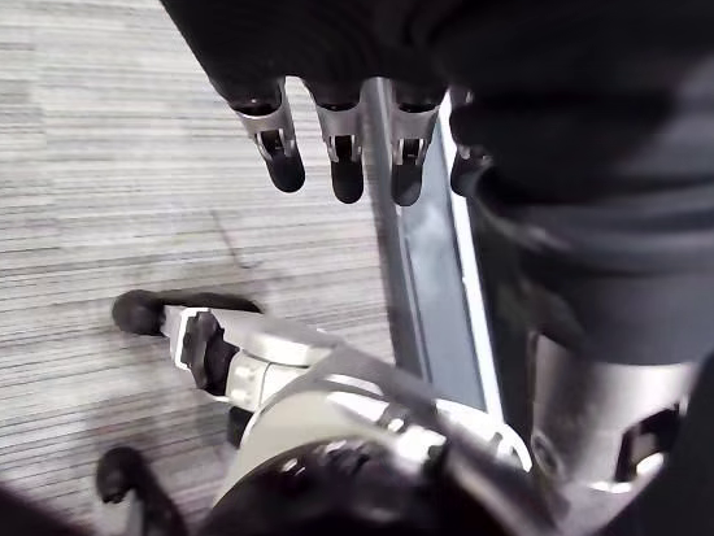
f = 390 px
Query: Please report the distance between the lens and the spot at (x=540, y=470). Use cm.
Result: 9.6 cm
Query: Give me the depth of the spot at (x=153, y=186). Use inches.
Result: 24.3 in
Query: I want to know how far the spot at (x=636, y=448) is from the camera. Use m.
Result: 0.077 m
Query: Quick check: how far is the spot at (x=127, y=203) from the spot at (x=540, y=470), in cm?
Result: 64.8 cm
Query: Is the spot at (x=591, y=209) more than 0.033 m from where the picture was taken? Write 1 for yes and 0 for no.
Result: 1
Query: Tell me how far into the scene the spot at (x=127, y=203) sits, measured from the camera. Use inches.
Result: 23.8 in
